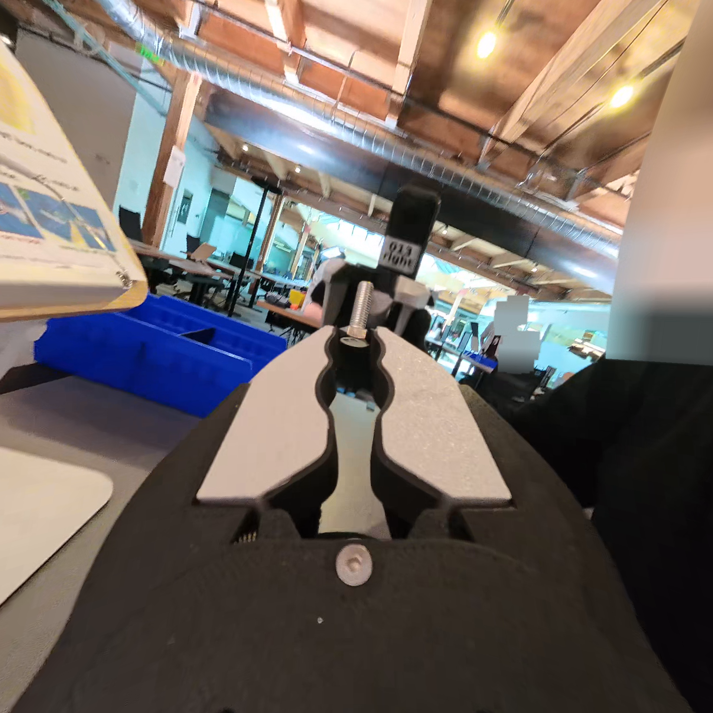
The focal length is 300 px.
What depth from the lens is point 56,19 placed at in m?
3.969

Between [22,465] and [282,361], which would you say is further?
[22,465]

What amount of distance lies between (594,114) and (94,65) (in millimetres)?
6565

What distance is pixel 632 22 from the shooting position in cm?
181.1

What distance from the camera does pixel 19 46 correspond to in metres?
4.305

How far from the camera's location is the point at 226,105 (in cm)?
383.9

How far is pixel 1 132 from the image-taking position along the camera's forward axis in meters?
0.191

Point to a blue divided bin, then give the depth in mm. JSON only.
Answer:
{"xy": [154, 357], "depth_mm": 380}

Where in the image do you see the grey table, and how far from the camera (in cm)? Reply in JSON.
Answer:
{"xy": [77, 418], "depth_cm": 32.1}

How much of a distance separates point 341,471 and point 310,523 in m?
0.120

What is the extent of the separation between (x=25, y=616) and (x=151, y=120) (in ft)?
22.680

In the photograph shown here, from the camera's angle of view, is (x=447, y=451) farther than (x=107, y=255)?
No

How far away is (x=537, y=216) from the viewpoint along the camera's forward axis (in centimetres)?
367.1

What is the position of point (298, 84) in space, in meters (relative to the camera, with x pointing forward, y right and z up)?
(3.335, -0.644, 3.028)

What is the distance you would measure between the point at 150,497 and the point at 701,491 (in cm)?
35.1

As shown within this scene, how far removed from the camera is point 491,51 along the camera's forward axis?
2522 mm

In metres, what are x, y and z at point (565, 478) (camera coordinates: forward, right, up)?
(0.366, 0.256, -0.149)

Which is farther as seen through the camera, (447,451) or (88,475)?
(88,475)

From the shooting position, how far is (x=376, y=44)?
9.957 feet

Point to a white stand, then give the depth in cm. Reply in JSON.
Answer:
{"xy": [38, 513], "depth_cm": 21.3}
